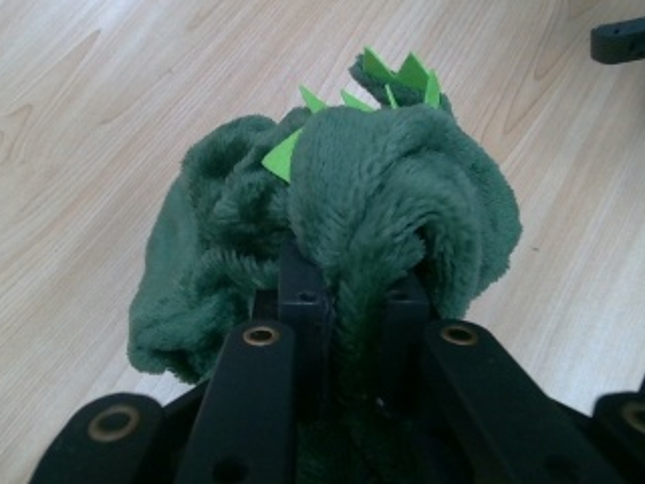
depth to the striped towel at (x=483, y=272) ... can't see any striped towel
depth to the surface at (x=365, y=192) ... 86 mm
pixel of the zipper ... not in the image
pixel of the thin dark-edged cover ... no thin dark-edged cover visible
